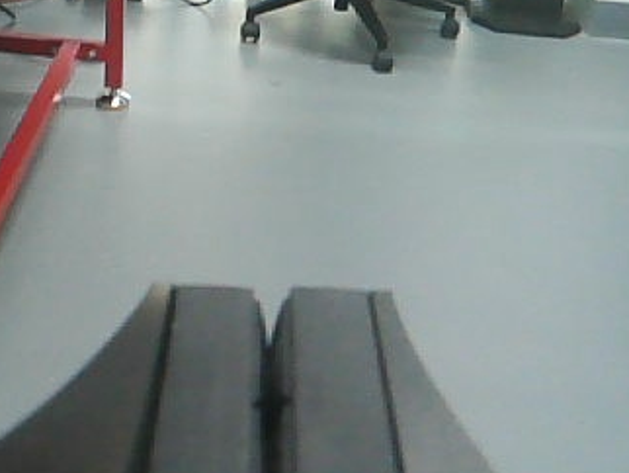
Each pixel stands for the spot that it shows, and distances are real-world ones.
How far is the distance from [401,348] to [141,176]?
1.85 meters

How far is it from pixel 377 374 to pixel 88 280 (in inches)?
60.82

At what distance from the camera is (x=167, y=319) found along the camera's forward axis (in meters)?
0.11

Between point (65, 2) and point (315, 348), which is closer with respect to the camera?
point (315, 348)

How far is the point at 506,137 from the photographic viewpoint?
2.28 m

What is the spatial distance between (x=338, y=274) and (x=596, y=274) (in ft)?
1.58

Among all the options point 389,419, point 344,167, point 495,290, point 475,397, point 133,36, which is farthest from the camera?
point 133,36

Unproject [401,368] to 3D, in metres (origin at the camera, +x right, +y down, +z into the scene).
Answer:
(0.009, 0.014, 0.108)

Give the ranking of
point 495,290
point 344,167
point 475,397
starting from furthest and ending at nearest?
point 344,167
point 495,290
point 475,397

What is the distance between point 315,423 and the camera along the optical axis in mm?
97

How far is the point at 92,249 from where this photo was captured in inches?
66.26

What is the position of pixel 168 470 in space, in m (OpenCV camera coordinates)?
(-0.013, 0.021, 0.089)

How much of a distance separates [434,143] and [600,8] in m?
1.04

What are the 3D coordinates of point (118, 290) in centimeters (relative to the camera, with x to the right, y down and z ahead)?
(-32.4, 8.9, 158.9)

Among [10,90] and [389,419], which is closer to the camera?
[389,419]

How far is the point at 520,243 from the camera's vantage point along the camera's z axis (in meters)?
1.88

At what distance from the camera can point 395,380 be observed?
0.346 feet

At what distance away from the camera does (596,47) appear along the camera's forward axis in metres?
2.88

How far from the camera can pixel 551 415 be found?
146.7cm

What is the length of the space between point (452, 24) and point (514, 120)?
57.0 centimetres

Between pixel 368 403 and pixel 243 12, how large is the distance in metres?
2.83

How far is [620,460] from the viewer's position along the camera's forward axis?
1402 mm

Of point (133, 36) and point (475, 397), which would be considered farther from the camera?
point (133, 36)
